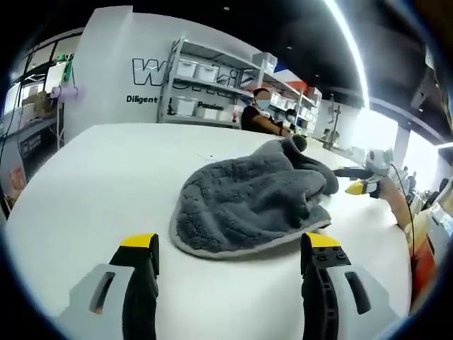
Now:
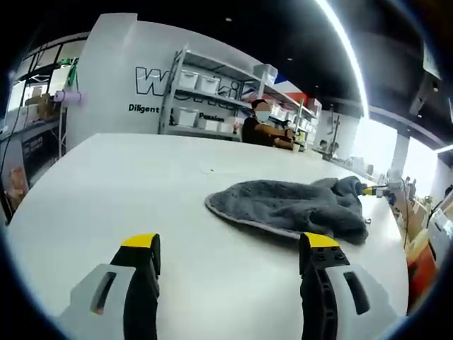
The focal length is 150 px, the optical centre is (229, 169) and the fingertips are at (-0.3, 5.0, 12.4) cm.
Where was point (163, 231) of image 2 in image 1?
[161, 223]
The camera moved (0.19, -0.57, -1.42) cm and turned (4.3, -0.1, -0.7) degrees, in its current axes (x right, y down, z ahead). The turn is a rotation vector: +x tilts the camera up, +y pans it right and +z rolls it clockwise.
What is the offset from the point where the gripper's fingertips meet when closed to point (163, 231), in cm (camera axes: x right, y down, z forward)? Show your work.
In image 1: (161, 223)
Lens distortion: too large to triangulate
Depth by eye ≈ 17.0 cm
Right of the camera ≈ -8.5 cm
Down from the camera ≈ 7.9 cm
From the fingertips = (right, down, depth) - fingertips = (-8.5, 7.9, 17.0) - (-0.3, 5.0, 12.4) = (-8.2, 2.9, 4.6) cm
Between the fingers? no
